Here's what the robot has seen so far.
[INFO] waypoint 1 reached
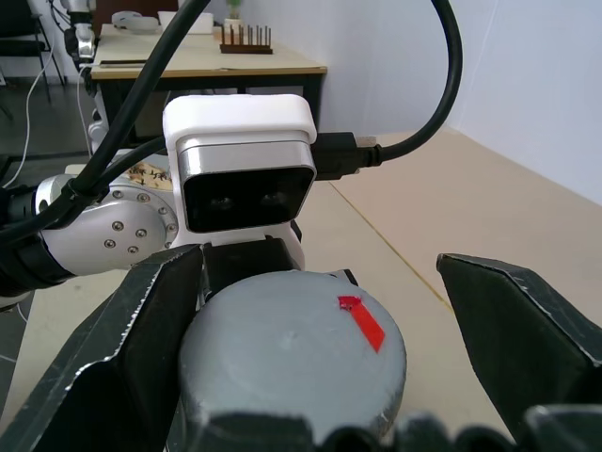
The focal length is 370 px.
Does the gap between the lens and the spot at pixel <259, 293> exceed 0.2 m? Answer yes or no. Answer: No
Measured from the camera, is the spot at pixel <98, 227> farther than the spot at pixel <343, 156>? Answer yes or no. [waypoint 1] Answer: Yes
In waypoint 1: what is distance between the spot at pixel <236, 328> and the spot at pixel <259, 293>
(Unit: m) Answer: Around 0.011 m
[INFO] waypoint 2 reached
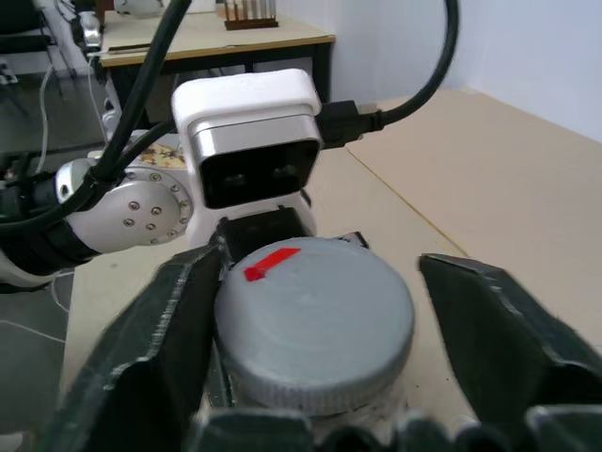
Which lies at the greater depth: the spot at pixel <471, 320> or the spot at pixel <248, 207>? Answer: The spot at pixel <248, 207>
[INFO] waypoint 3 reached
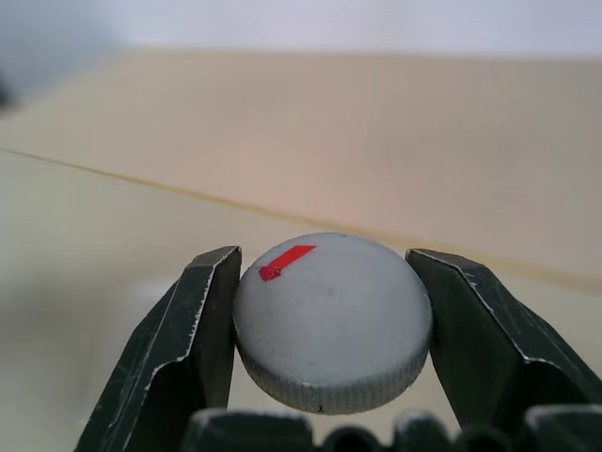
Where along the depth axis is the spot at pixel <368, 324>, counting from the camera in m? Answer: Around 0.077 m
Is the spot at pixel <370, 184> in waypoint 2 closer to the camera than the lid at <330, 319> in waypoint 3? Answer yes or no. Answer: No
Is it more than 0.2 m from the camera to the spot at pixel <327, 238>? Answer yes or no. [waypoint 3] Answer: No
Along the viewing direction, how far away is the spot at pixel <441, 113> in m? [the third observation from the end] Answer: Around 0.136 m
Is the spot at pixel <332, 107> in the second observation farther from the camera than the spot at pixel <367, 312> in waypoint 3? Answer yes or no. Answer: Yes
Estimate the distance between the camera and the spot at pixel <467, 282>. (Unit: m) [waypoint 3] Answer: Around 0.072 m
